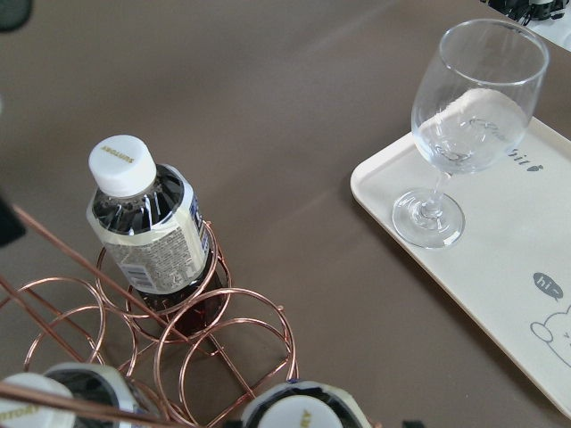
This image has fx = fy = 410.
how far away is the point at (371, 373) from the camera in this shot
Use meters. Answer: 0.344 m
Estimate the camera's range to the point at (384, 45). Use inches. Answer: 22.0 in
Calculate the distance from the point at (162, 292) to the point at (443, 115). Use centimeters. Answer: 21.9 cm
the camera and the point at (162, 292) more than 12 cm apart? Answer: yep
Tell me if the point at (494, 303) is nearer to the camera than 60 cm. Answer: yep
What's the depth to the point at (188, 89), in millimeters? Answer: 549 mm
